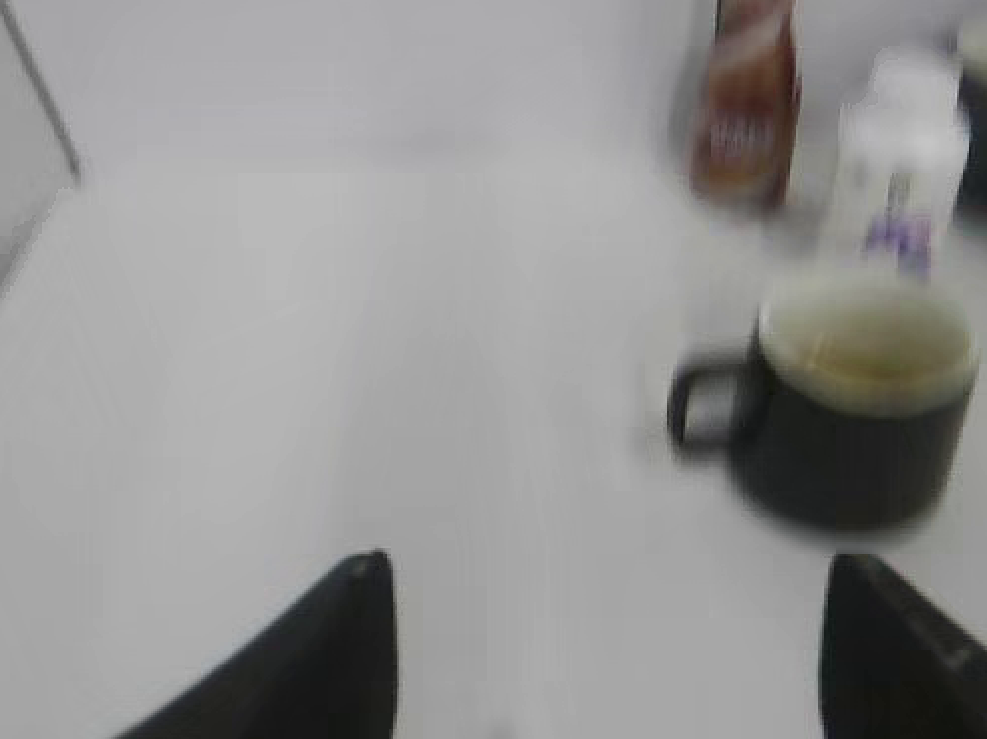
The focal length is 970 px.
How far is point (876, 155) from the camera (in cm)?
44.1
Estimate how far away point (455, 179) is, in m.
0.592
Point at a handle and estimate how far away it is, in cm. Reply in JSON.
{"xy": [715, 366], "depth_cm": 36.6}
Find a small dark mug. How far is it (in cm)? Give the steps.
Pixel: (884, 350)
Opposite edges: (786, 517), (853, 276)
Span in the image = √((853 - 786)² + (517 - 276)²) = 250 px
Physical span ≈ 10.0 cm
Depth = focal length · physical span / span in the image = 970 · 10.0 / 250 = 38.8 cm
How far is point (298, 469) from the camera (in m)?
0.421
